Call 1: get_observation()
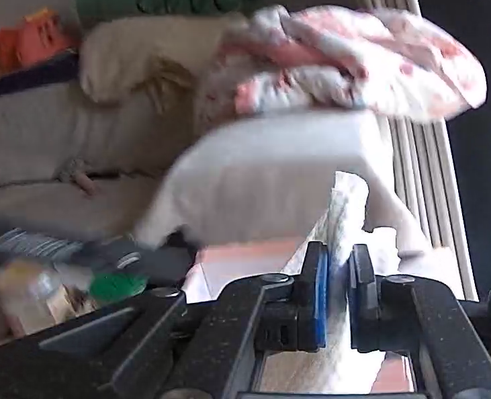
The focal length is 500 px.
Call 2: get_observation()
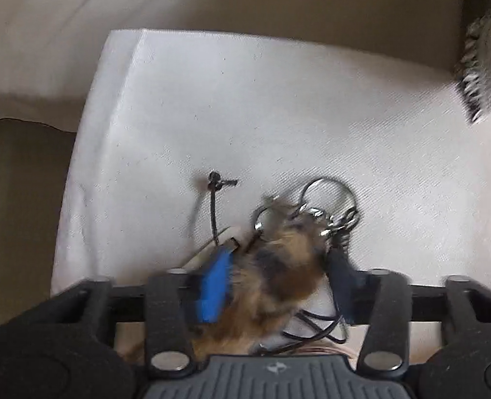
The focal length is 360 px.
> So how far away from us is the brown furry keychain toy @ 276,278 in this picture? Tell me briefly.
It's about 0.5 ft away.
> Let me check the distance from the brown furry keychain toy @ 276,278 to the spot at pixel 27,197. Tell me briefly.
Around 2.9 ft, point to point.
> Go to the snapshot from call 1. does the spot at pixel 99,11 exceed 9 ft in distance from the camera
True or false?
False
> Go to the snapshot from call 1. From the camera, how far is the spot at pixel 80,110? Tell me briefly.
Somewhere near 4.2 ft.
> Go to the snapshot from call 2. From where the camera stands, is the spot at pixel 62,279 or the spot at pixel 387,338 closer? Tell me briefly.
The spot at pixel 387,338 is in front.
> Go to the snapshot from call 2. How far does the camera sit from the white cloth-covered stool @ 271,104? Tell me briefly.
I'd say 0.6 ft.
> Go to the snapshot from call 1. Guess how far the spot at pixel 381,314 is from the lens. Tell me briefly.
I'd estimate 0.3 ft.
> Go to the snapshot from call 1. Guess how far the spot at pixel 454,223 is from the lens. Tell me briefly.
Maybe 3.1 ft.
